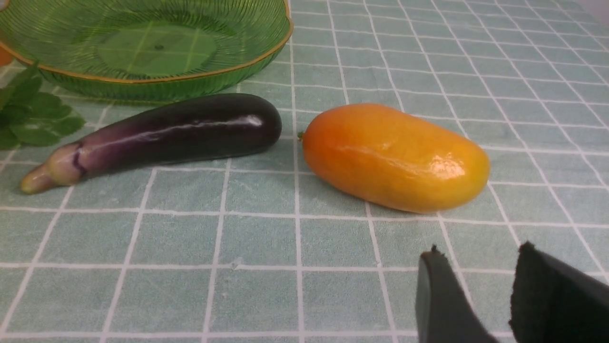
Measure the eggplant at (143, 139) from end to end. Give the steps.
True size ≈ 15.0 cm
Opposite edges: (48, 157), (279, 115)
Size in pixels = √((279 − 48)² + (157 − 115)²) = 235 px
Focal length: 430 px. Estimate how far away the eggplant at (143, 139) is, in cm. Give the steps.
Depth = focal length × true size ÷ size in pixels = 430 × 15.0 ÷ 235 = 27.4 cm
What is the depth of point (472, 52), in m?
0.49
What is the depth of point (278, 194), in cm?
29.3
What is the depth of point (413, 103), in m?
0.40
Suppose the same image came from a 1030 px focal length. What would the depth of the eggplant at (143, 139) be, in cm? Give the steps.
Depth = focal length × true size ÷ size in pixels = 1030 × 15.0 ÷ 235 = 65.7 cm
